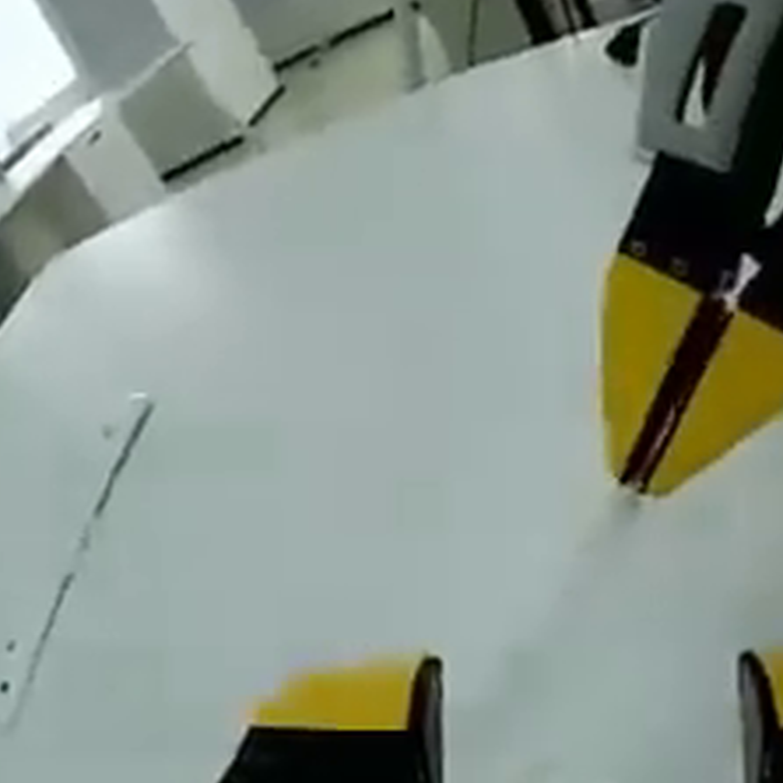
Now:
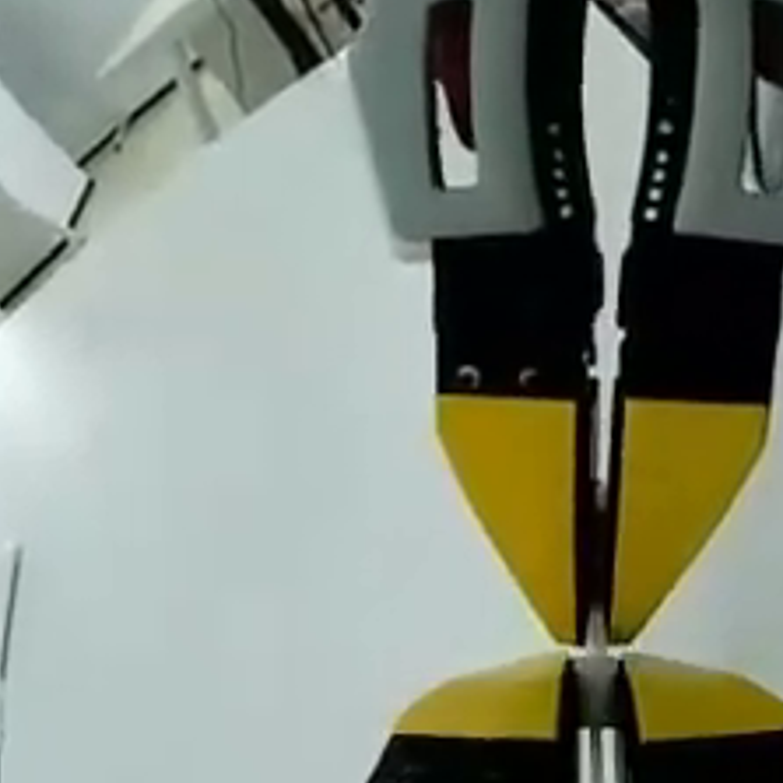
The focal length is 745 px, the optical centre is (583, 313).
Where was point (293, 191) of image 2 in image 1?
[511, 147]
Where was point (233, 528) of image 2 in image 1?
[385, 433]
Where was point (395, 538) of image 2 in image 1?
[546, 481]
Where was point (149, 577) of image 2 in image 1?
[283, 456]
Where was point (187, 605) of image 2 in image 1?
[317, 491]
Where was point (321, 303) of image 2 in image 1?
[521, 255]
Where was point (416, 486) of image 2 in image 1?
[579, 439]
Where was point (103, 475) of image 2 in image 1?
[258, 354]
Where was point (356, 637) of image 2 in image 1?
[483, 559]
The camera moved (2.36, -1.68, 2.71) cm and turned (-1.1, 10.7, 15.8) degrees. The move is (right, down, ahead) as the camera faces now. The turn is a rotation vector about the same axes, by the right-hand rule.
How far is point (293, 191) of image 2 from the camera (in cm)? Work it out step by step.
Same point in image 1: (511, 147)
Lens distortion: too large to triangulate
Depth by eye ~ 57.2 cm
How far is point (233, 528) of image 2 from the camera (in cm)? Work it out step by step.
Same point in image 1: (385, 433)
Lens distortion: too large to triangulate
Depth by eye ~ 35.5 cm
